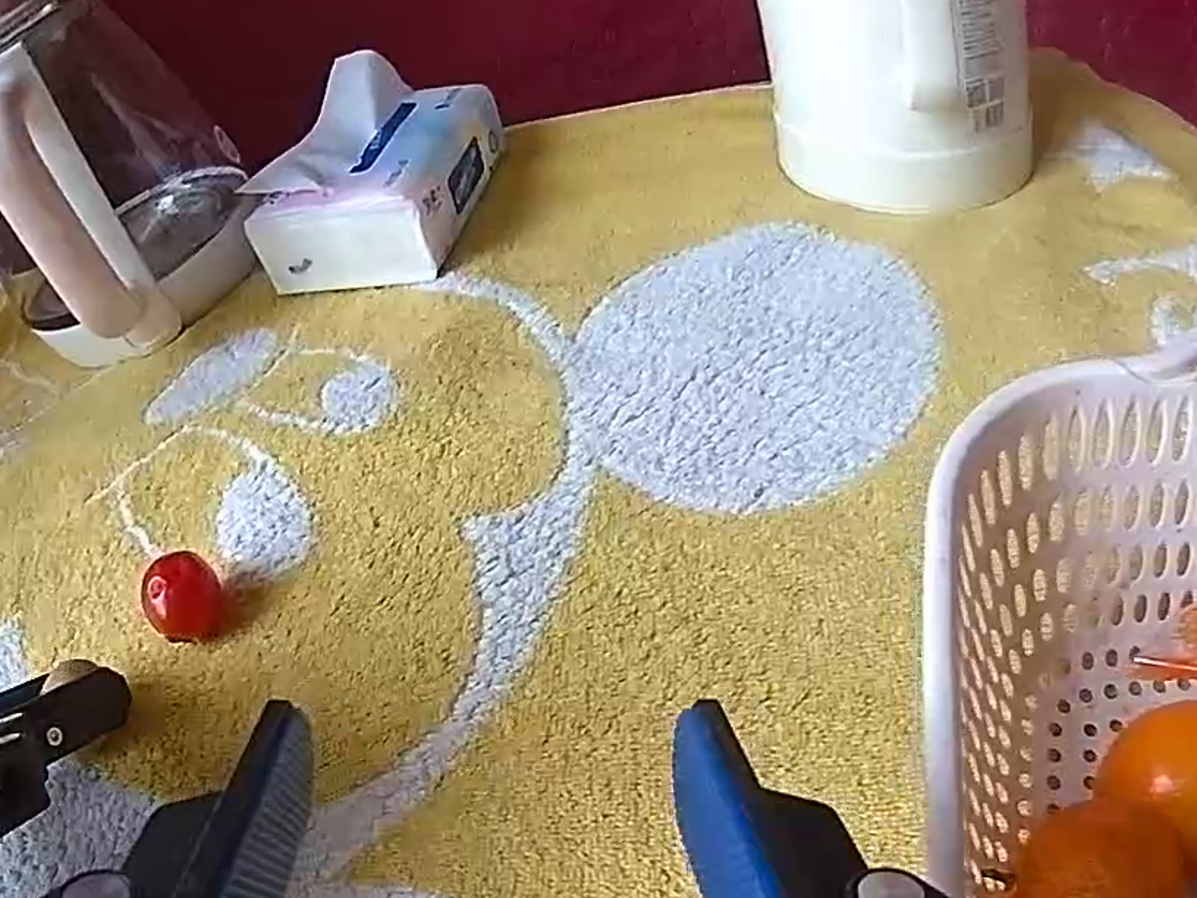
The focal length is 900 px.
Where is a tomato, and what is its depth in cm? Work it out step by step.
Position in the image: (182, 597)
Edges: (185, 550), (185, 643)
Span in the image = 643 − 550 = 93 px
True span ≈ 3.0 cm
Distance = focal length × true span / span in the image = 900 × 3.0 / 93 = 29.0 cm
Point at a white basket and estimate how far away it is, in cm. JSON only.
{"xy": [979, 565], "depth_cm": 16.2}
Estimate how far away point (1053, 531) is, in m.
0.173
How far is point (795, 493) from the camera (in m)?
0.252
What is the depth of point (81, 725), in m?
0.239
